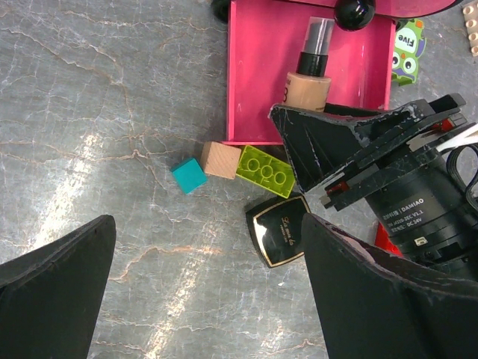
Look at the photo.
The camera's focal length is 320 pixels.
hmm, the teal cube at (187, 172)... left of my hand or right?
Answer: Should be left.
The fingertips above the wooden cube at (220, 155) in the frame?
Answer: No.
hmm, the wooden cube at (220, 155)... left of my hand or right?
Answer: Should be right.
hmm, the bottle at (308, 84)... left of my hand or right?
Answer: Should be right.
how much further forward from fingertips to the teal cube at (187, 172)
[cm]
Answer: Approximately 11.4 centimetres.
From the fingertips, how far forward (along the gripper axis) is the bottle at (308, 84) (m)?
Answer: About 0.140 metres, forward only.
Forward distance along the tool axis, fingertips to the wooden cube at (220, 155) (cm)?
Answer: Around 12.7 centimetres to go.
